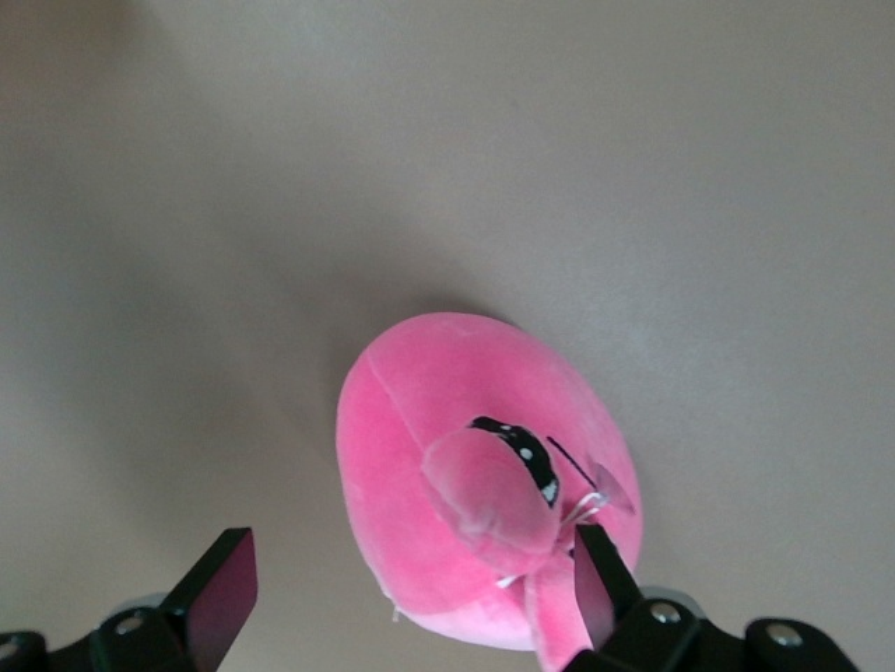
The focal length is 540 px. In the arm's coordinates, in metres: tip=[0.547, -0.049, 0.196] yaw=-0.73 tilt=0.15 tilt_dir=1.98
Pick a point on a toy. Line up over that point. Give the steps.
Toy: at (480, 448)
Going straight down, the gripper lands at: (473, 412)
Error right in the image ≈ 0.018 m
Error up in the image ≈ 0.022 m, ignoring height (the point only appears below the landing spot because of the viewpoint)
Image right, in the arm's axes = (cos(yaw), sin(yaw)) = (cos(-0.73), sin(-0.73)) = (0.745, -0.667)
Image up, in the arm's axes = (-sin(yaw), cos(yaw)) = (0.667, 0.745)
Move = error right * image right + error up * image up = 0.018 * (0.745, -0.667) + 0.022 * (0.667, 0.745) = (0.028, 0.004) m
New position = tip + move = (0.547, -0.049) + (0.028, 0.004) = (0.575, -0.045) m
Length of the move = sqrt(0.028^2 + 0.004^2) = 0.028 m
Lined up before moving (within 0.02 m)? 0.028 >= 0.02, so no
